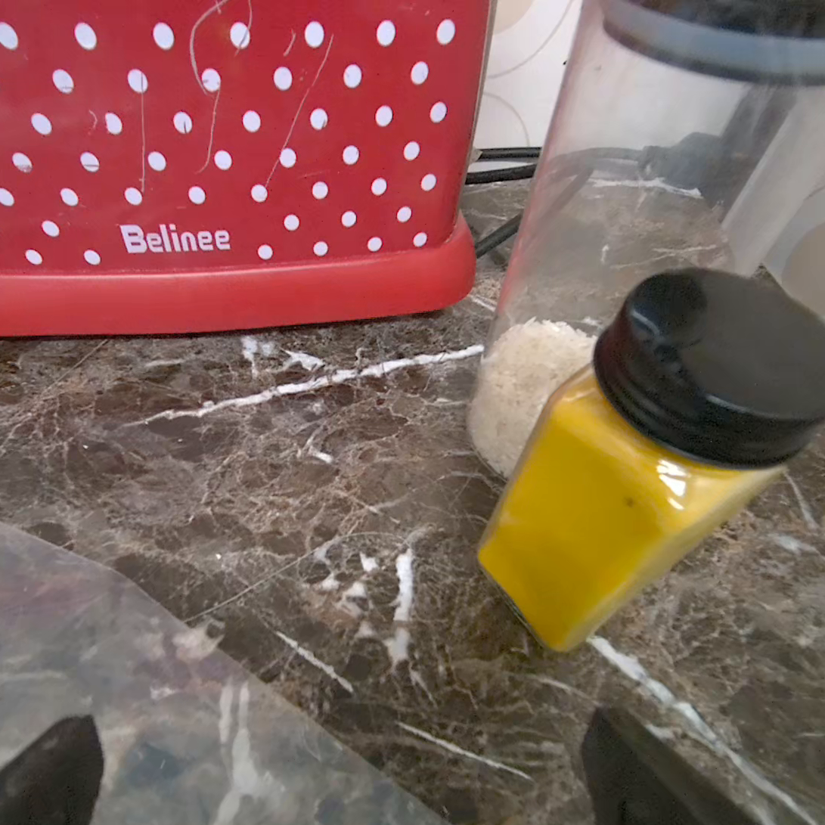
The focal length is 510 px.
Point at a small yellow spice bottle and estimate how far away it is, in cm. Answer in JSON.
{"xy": [718, 379], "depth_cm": 9.4}
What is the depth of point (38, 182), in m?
0.190
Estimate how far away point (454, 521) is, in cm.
19.8
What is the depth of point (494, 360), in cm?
19.2
